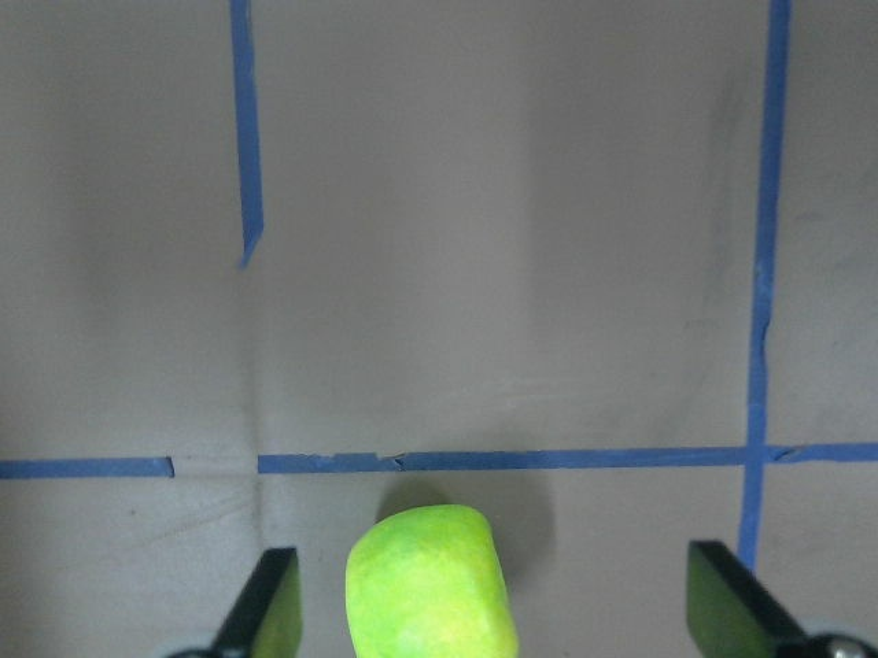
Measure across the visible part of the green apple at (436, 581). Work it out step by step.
True span ~ 6.9 cm
Opposite edges: (346, 581), (502, 581)
Span in the image = 502 - 346 = 156 px
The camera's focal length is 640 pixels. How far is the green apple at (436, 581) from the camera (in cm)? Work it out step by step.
Distance = focal length * true span / span in the image = 640 * 6.9 / 156 = 28.3 cm
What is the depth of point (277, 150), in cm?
29.4
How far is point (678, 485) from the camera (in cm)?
32.3
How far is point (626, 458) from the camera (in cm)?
32.0
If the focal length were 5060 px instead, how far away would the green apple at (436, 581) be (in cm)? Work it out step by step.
Distance = focal length * true span / span in the image = 5060 * 6.9 / 156 = 223.8 cm
